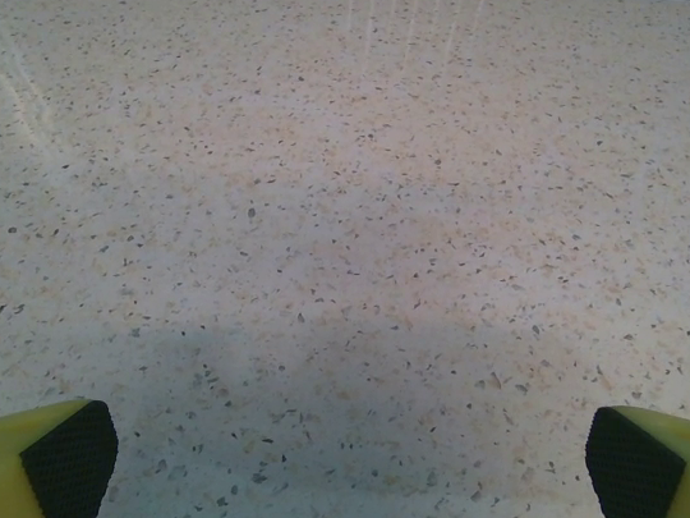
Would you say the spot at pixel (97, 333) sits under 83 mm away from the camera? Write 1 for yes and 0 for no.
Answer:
0
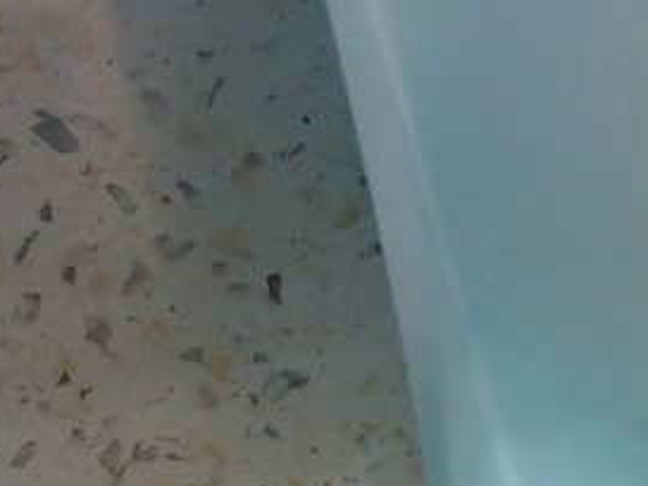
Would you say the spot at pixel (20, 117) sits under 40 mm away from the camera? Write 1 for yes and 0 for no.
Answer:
0
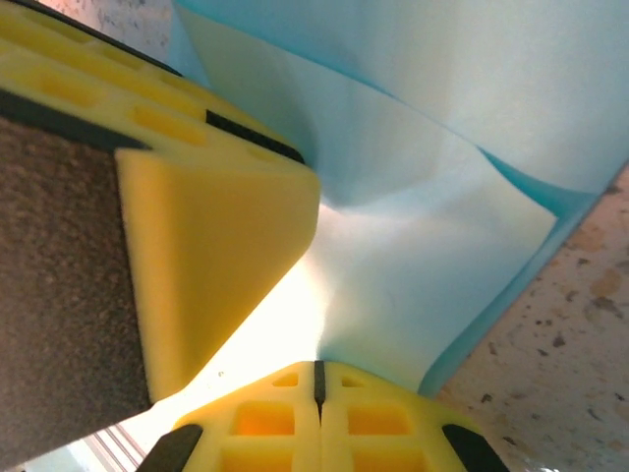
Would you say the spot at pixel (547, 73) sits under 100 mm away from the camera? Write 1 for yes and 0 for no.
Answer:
1
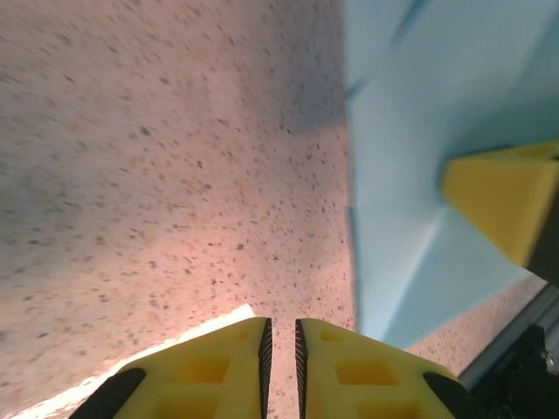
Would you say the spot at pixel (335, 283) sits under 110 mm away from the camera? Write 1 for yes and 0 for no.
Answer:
0
